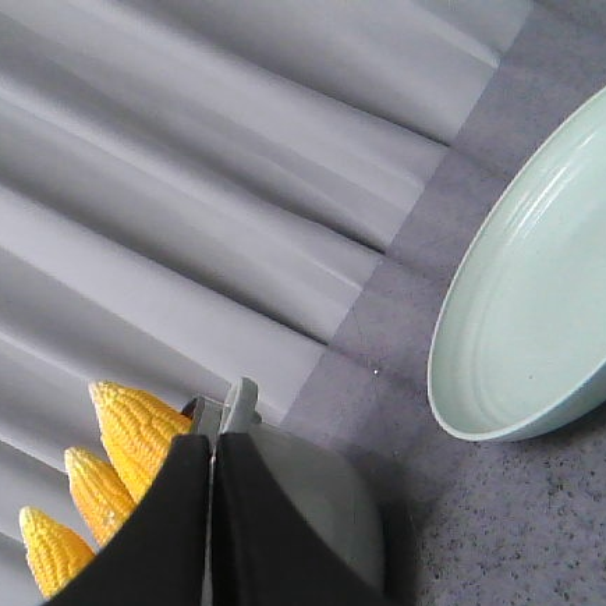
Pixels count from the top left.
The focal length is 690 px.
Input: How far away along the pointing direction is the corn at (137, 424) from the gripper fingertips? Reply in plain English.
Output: To be level with the corn at (137, 424), the gripper must still advance 29.0 centimeters.
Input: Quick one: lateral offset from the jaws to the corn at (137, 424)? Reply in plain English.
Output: To be in line with the corn at (137, 424), the fingertips should slide 4.6 centimeters to the left.
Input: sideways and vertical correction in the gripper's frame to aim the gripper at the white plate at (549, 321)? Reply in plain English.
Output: The sideways and vertical offset from the gripper's axis to the white plate at (549, 321) is 16.8 centimeters to the right and 5.5 centimeters down.
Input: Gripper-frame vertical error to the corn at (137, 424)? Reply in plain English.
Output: For the arm to point straight at the corn at (137, 424), its up/down shift in the end effector's frame is 15.7 centimeters down.
